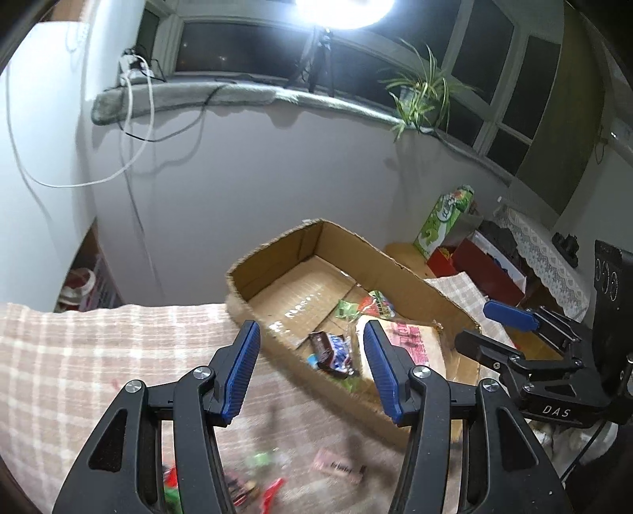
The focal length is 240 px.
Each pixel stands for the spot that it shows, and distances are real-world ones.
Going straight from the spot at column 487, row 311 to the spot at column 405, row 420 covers 17.1 cm.
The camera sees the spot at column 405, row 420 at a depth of 6.3 cm.
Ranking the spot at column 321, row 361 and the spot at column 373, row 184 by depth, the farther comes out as the spot at column 373, row 184.
